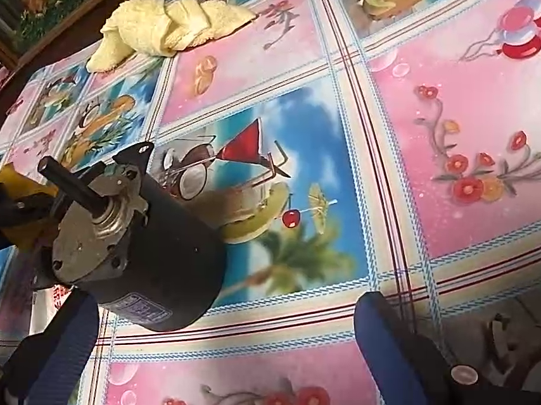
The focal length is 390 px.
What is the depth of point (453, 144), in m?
0.138
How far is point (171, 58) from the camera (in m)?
0.345
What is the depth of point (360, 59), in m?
0.199
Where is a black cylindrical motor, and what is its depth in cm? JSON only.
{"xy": [130, 246], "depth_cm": 12.7}
